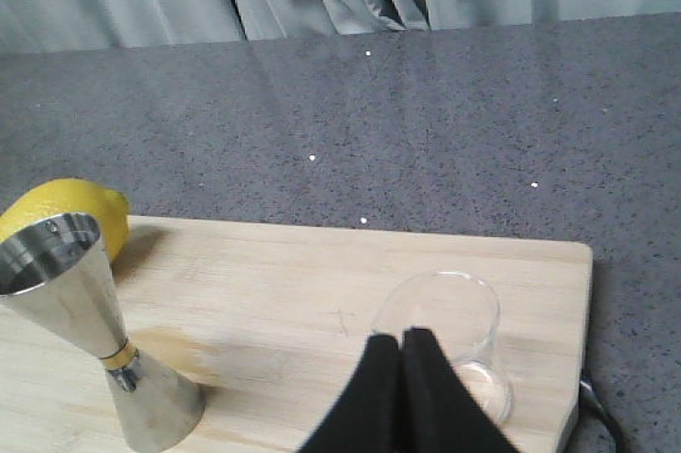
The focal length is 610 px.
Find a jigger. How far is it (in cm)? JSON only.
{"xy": [57, 281], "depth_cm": 24.0}
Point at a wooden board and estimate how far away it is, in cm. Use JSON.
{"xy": [260, 310], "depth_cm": 36.3}
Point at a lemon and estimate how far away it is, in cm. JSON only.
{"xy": [59, 196], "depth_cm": 38.3}
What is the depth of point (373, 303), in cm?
34.9
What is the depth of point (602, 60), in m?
0.539
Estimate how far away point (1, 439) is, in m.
0.330
